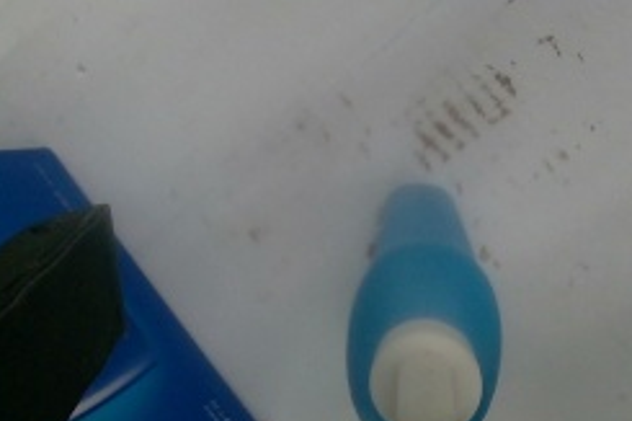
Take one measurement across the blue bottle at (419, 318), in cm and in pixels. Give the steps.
Actual span ≈ 5.0 cm
Edge pixels: (352, 318), (499, 318)
Span in pixels = 499 - 352 = 147 px
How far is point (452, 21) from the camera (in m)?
0.330
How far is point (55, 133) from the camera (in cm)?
37.2
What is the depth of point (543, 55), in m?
0.326
